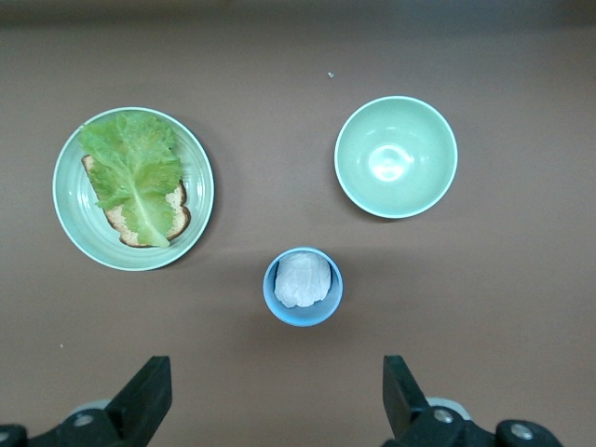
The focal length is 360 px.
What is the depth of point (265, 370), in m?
0.467
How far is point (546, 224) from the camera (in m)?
0.448
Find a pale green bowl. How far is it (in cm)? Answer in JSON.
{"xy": [396, 146], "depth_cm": 43.6}
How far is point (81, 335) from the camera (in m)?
0.474
